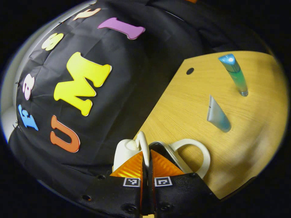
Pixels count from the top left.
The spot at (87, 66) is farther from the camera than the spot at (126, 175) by 32cm.
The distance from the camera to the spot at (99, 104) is 48cm.
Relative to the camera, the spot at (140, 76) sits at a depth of 49cm.
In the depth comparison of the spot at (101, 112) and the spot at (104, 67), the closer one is the spot at (104, 67).
